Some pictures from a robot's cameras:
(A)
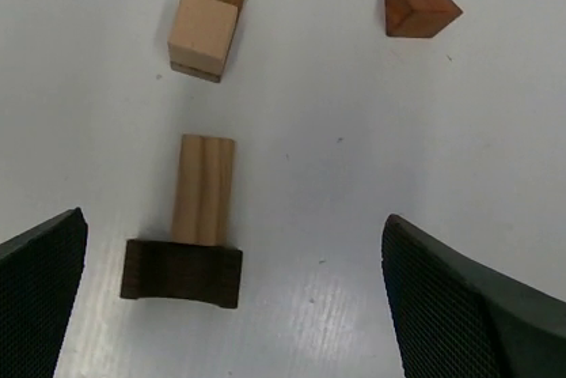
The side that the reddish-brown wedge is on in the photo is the right.
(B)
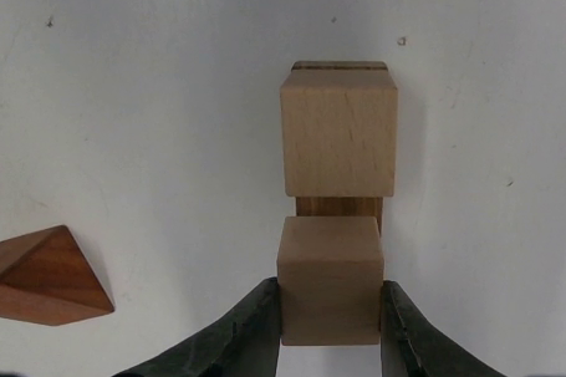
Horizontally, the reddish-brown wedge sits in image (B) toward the left.
